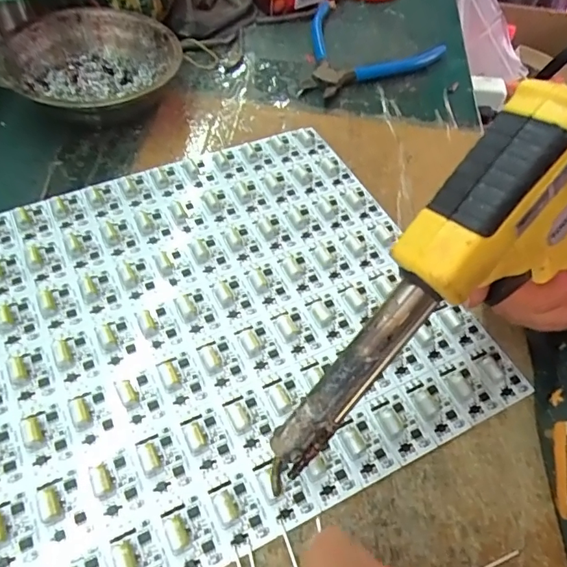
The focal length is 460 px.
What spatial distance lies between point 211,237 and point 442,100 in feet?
0.849

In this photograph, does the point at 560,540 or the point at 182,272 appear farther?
the point at 182,272

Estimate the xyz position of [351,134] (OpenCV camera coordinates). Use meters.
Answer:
(0.055, -0.120, 0.384)

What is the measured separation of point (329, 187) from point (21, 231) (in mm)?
205

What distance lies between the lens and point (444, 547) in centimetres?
20.6

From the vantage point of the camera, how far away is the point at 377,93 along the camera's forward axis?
1.364 ft

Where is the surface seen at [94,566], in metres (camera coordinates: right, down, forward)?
(-0.080, 0.119, 0.188)

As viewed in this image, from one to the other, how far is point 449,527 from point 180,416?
138mm

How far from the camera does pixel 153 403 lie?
0.230 meters

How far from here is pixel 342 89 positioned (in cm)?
41.5

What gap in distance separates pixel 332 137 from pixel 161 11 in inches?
8.38

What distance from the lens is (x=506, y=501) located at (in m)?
0.220

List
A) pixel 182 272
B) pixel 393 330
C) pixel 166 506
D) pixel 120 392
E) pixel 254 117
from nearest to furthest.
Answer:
pixel 393 330 < pixel 166 506 < pixel 120 392 < pixel 182 272 < pixel 254 117

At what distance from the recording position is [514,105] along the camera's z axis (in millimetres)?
168

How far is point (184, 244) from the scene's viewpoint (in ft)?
0.960

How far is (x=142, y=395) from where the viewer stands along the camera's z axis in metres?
0.232

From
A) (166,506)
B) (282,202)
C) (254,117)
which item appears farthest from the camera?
(254,117)

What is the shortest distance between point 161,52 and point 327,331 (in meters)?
0.278

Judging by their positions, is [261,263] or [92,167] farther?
[92,167]

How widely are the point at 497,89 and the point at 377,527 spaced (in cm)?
50.9

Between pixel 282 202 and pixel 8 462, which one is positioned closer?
pixel 8 462

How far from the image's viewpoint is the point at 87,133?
351 millimetres

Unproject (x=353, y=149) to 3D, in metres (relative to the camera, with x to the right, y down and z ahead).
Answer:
(0.054, -0.105, 0.371)
